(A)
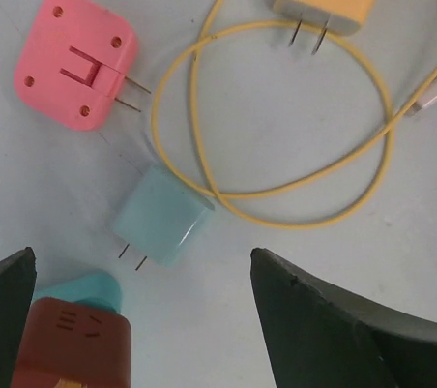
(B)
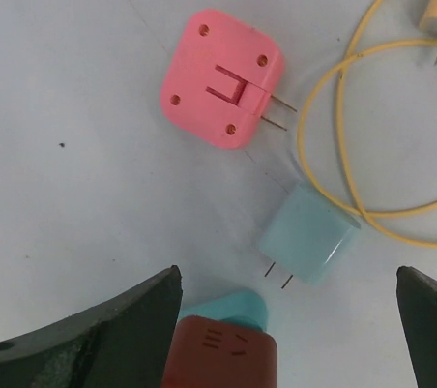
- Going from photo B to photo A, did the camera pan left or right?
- right
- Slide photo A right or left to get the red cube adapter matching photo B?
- right
